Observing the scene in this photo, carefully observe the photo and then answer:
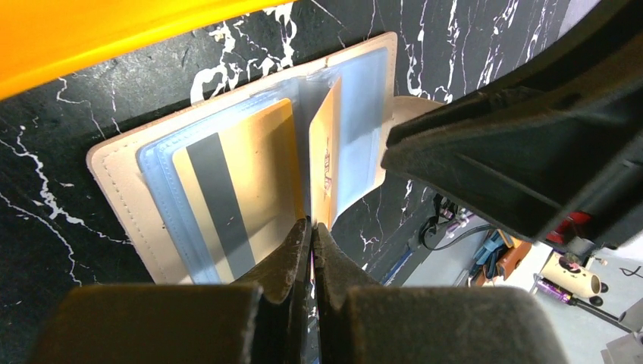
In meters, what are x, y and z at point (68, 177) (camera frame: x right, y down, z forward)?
(-0.073, -0.002, 0.096)

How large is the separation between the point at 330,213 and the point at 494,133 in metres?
0.087

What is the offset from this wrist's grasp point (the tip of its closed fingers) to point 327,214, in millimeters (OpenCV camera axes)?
(8, -2, 20)

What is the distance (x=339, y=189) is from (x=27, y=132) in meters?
0.142

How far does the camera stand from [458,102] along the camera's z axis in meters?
0.163

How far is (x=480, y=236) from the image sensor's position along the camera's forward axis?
688mm

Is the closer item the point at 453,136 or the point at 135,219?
the point at 135,219

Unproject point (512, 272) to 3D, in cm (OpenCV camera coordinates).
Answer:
(49.1, 21.7, 80.7)

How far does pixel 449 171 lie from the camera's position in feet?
0.511

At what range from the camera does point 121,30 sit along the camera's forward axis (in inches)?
2.51

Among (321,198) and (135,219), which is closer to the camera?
(135,219)

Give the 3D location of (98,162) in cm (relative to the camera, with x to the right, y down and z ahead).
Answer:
(-6.5, -0.7, 9.7)

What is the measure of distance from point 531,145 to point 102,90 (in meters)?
0.156

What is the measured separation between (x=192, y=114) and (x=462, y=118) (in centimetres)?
12.4

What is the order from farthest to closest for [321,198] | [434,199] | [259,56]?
[434,199], [321,198], [259,56]

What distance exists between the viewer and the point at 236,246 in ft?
0.504

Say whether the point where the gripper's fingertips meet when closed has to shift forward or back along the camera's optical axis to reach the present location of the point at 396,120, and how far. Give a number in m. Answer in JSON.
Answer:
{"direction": "forward", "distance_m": 0.063}

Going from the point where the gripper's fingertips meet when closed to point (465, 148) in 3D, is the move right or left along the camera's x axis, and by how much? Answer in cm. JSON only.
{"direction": "right", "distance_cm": 6.9}

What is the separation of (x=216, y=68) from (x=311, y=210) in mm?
68

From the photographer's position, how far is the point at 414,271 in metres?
0.425

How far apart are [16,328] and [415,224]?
319 millimetres

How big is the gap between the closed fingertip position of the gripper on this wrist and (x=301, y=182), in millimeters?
28

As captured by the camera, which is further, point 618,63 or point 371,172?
point 371,172

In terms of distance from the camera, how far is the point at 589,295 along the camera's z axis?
2.187 m

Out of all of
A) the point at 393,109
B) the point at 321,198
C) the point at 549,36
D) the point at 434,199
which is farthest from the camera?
the point at 549,36

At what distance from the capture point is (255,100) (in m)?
0.129

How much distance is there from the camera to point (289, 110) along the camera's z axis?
0.142m
